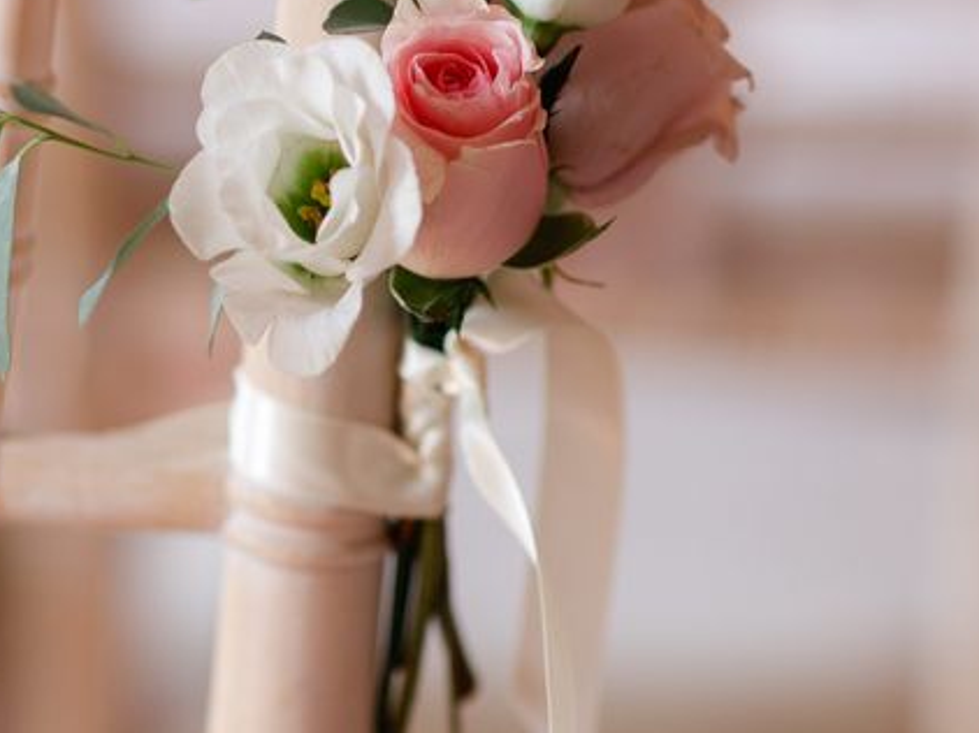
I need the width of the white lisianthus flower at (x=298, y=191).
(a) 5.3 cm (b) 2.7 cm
a
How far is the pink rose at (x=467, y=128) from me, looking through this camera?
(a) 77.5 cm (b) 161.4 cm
a
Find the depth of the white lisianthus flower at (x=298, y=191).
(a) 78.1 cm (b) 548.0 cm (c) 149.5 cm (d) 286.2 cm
a
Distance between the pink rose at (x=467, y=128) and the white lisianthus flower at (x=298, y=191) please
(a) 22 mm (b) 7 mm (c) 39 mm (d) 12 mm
c
